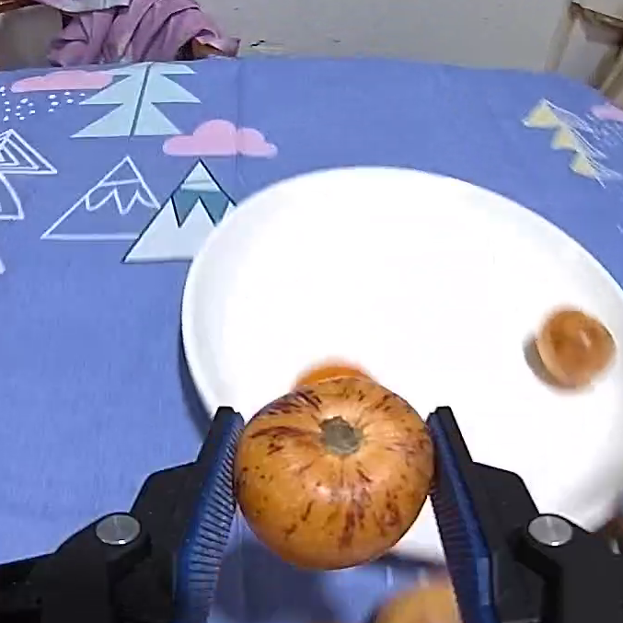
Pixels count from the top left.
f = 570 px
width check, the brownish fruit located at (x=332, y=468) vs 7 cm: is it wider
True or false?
False
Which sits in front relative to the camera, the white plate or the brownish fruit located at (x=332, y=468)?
The brownish fruit
